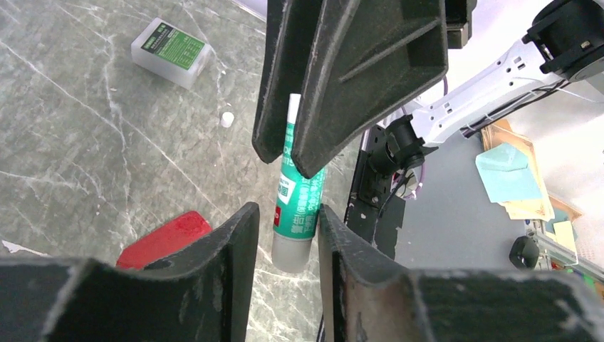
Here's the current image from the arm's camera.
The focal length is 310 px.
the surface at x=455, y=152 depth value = 79.2 centimeters
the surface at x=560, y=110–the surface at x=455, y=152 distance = 42.3 centimeters
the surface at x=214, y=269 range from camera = 7.6 centimeters
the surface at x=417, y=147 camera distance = 52.4 centimeters
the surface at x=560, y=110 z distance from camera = 91.6 centimeters
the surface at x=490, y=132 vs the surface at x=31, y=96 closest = the surface at x=31, y=96
